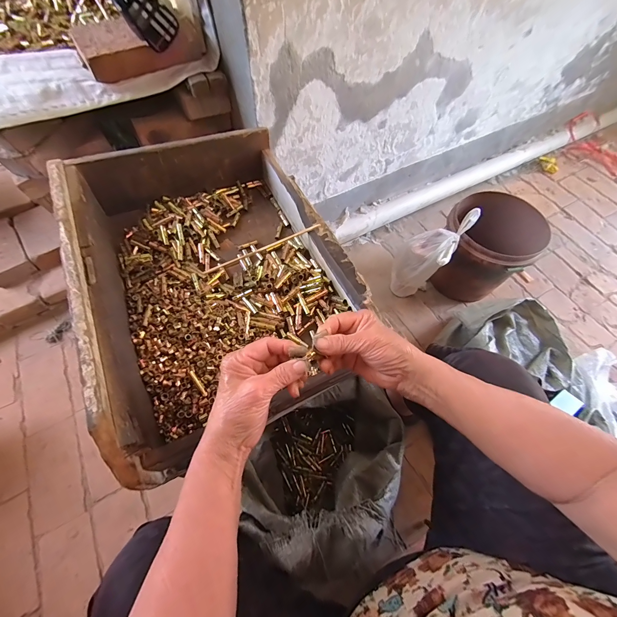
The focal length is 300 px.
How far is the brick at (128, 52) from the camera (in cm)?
64.2
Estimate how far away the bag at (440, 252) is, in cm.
90.8
